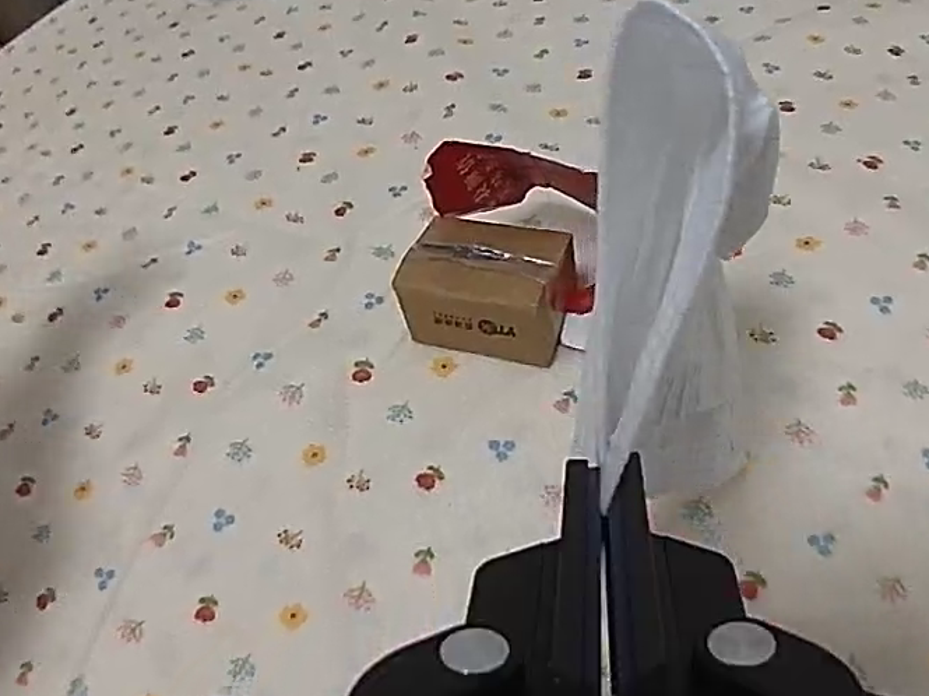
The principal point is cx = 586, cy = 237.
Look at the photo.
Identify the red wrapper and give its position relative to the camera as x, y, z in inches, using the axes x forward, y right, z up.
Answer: (9.8, -1.1, 0.9)
